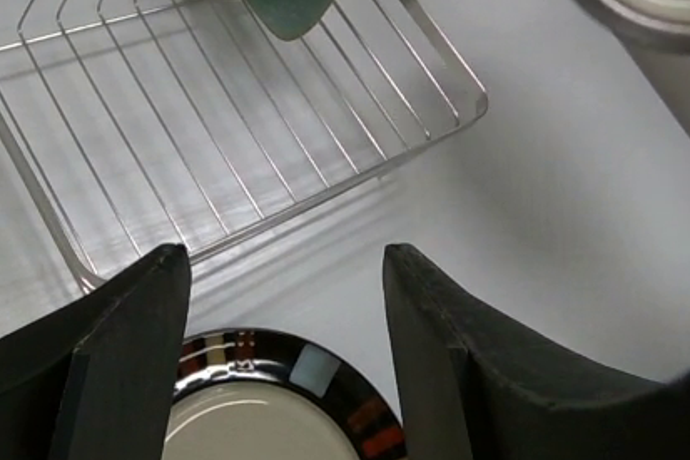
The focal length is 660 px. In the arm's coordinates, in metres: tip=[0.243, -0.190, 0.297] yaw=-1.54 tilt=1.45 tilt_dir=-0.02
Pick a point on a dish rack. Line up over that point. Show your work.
Dish rack: pixel (154, 119)
Where the gripper would land: (129, 453)
Error right in the picture ~ -0.013 m, ignoring height (the point only appears right of the landing spot because of the viewpoint)
Error up in the picture ~ 0.232 m
Picture right, in the arm's axes = (cos(yaw), sin(yaw)) = (cos(-1.54), sin(-1.54)) = (0.031, -1.000)
Picture up, in the arm's axes = (-sin(yaw), cos(yaw)) = (1.000, 0.031)
Move = error right * picture right + error up * picture up = -0.013 * (0.031, -1.000) + 0.232 * (1.000, 0.031) = (0.232, 0.020) m
Target = tip + move = (0.243, -0.190) + (0.232, 0.020) = (0.475, -0.170) m
Distance to move = sqrt(0.232**2 + 0.020**2) = 0.233 m
Already lined up (within 0.02 m)? 0.233 >= 0.02, so no
